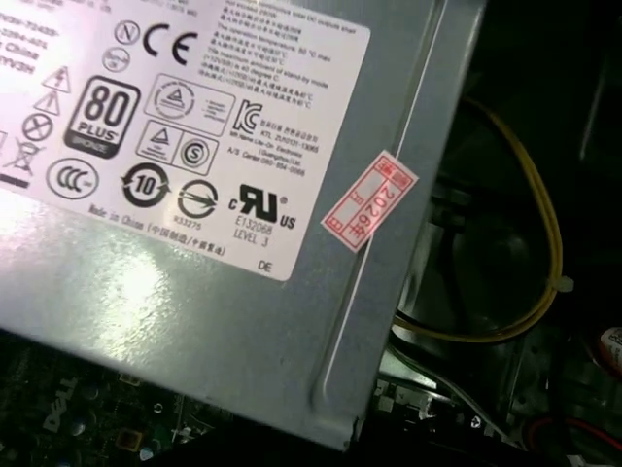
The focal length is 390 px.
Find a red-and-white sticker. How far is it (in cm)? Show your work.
Location: (360, 213)
Endpoints: (338, 237), (402, 164)
Size in pixels = √((402 − 338)² + (237 − 164)²) = 97 px
Actual size ≈ 1.5 cm
Depth = focal length × actual size / size in pixels = 390 × 1.5 / 97 = 6.0 cm
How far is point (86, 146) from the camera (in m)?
0.058
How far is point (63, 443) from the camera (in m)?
0.185
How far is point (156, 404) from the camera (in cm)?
18.8
